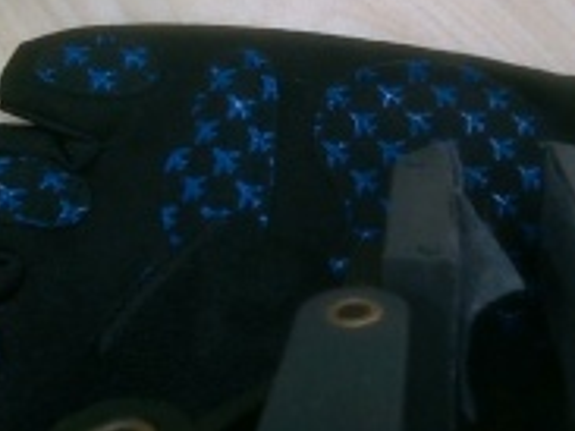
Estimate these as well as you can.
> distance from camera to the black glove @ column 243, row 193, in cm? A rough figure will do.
about 9 centimetres
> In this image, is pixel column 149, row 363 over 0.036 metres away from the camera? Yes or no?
yes
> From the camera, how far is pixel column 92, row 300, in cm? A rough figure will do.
about 9 centimetres
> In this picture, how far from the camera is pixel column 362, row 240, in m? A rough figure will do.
about 0.09 metres
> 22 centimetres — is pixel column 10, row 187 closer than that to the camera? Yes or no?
yes
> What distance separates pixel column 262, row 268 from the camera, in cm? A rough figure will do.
about 9 centimetres
